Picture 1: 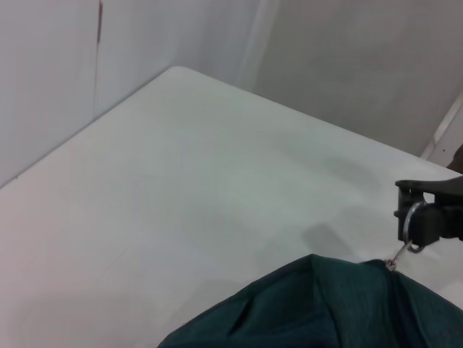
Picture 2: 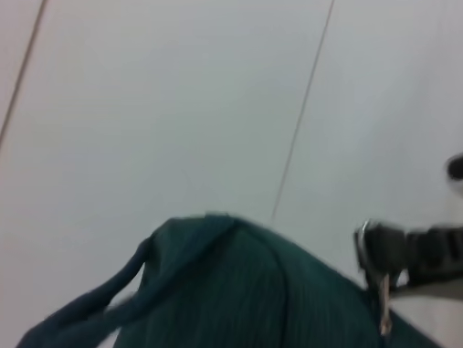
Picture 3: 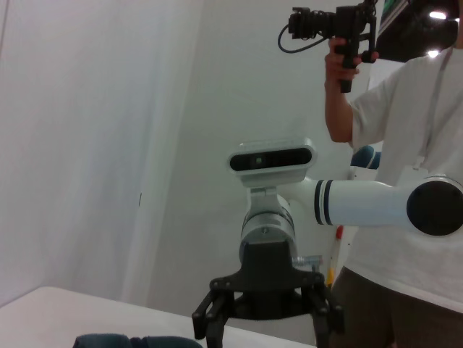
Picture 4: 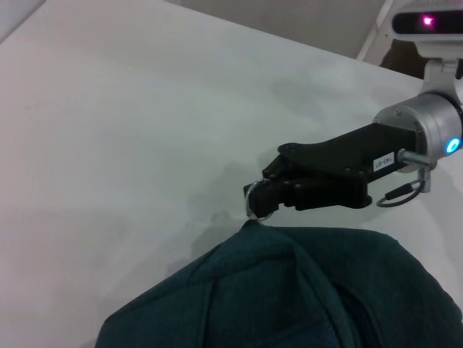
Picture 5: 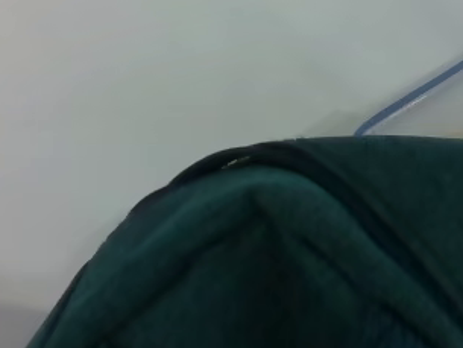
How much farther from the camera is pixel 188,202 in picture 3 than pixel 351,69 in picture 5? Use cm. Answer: 103.9 cm
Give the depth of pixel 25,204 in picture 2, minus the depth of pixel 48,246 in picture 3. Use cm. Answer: -38.2 cm
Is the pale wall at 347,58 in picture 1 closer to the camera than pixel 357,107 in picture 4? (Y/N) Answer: N
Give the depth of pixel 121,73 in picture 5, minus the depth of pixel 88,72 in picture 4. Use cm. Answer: -8.1 cm
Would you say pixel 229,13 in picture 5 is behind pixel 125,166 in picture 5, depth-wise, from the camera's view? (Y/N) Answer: Y
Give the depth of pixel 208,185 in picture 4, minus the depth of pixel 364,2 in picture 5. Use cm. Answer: -11.1 cm
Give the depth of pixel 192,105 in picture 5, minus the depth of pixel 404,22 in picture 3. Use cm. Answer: -405.5 cm
